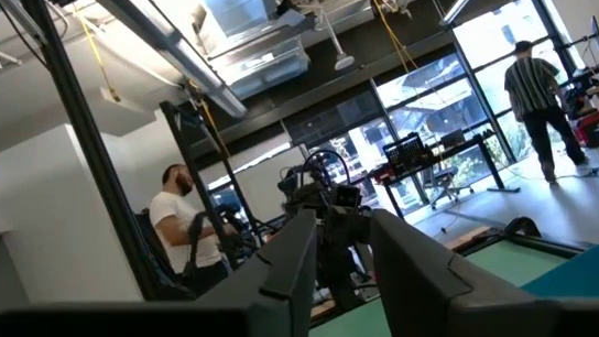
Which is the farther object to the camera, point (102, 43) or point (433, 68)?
point (433, 68)

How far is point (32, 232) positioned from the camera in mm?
2874

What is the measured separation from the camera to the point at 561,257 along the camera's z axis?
1.768ft

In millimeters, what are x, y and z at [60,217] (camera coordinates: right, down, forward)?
(-1856, 380, 2863)

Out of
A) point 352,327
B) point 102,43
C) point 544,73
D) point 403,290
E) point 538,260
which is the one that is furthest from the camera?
point 544,73

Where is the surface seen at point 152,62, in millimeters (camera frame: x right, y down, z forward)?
(-1288, -935, 3209)

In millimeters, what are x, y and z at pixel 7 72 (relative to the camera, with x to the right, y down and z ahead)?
(-1966, -649, 2498)

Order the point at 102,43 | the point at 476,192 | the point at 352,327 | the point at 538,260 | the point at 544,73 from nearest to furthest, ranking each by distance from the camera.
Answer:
the point at 538,260 < the point at 352,327 < the point at 102,43 < the point at 544,73 < the point at 476,192

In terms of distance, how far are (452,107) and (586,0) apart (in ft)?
5.469

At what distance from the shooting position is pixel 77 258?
2.833 meters

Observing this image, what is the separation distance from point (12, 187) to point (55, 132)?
54.3 centimetres

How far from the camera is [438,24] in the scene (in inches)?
173.05

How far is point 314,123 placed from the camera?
14.982ft

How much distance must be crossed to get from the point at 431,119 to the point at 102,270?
3791mm

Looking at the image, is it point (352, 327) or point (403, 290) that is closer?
point (403, 290)

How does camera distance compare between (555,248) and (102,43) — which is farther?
(102,43)

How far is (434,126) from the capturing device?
4393 mm

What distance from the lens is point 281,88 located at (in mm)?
4610

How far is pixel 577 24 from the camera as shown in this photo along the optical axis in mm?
3634

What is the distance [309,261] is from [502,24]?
5.183 m

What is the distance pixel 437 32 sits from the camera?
4.400 metres

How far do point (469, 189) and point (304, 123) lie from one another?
2153 mm

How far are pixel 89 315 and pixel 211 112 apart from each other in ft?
15.060
